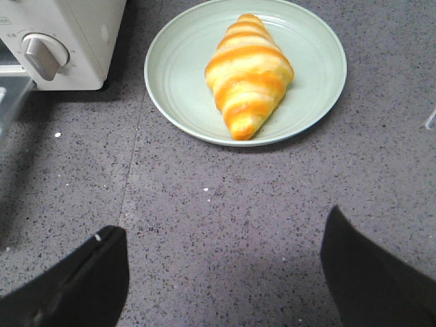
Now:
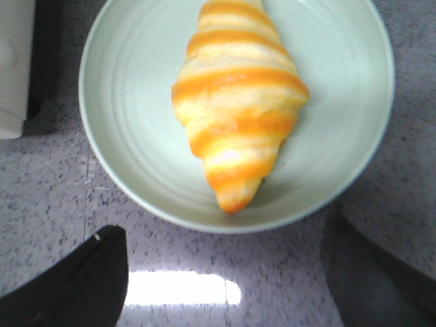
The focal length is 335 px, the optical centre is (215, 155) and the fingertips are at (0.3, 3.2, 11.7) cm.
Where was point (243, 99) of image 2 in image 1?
[253, 62]
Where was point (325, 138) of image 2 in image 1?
[304, 106]
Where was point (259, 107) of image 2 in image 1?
[262, 67]
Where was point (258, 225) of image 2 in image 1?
[259, 141]
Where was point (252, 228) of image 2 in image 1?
[255, 142]
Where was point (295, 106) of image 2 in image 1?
[285, 75]
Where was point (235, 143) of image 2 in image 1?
[246, 88]
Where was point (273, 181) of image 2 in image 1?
[269, 131]
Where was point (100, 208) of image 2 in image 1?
[145, 145]
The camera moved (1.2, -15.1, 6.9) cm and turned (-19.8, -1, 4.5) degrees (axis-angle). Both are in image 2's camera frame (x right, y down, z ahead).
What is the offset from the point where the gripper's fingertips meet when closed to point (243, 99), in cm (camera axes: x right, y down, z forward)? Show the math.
In image 1: (253, 62)
Lens distortion: small
Corrected for the turn = (253, 62) rotated by (19.8, 1, -4.5) degrees = (253, -86)
Parallax in y = -86 - 99 = -185 px
Pixels from centre = -86 - 155 = -241 px
Depth = (focal length * move down - pixels from centre * move ahead) / parallax = (335 * (-15.1) - (-241) * 6.9) / (-185) = (-5058.5 - (-1662.9)) / (-185) = -3395.6 / (-185) = 18.4 cm
Right of the camera = (x - centre x) * depth / focal length = (243 - 215) * 18.4 / 335 = 1.5 cm
Down from the camera = (y - centre y) * depth / focal length = (99 - 155) * 18.4 / 335 = -3.1 cm
From the fingertips = (right, down, depth) - fingertips = (1.5, -3.1, 18.4) - (0.3, 3.2, 11.7) = (1.2, -6.3, 6.7) cm
Between the fingers? no
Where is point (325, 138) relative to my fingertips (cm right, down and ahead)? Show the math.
In image 1: (304, 106)
Lens distortion: small
Corrected for the turn = (304, 106) rotated by (19.8, 1, -4.5) degrees = (312, -33)
Parallax in y = -33 - 138 = -171 px
Pixels from centre = -33 - 155 = -188 px
Depth = (focal length * move down - pixels from centre * move ahead) / parallax = (335 * (-15.1) - (-188) * 6.9) / (-171) = (-5058.5 - (-1297.2)) / (-171) = -3761.3 / (-171) = 22.0 cm
Right of the camera = (x - centre x) * depth / focal length = (325 - 215) * 22.0 / 335 = 7.2 cm
Down from the camera = (y - centre y) * depth / focal length = (138 - 155) * 22.0 / 335 = -1.1 cm
From the fingertips = (right, down, depth) - fingertips = (7.2, -1.1, 22.0) - (0.3, 3.2, 11.7) = (6.9, -4.3, 10.3) cm
Between the fingers? no
